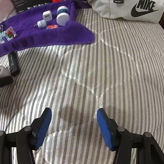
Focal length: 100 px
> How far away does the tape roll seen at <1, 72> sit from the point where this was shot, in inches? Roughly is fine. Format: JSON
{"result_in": 6}
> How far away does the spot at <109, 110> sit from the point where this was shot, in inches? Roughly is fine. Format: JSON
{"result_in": 5}
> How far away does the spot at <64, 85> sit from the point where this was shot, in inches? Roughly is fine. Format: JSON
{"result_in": 6}
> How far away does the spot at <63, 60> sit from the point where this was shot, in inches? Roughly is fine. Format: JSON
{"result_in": 7}
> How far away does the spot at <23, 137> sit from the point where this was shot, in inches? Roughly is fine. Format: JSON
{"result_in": 2}
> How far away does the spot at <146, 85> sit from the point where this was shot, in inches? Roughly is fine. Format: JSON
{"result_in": 6}
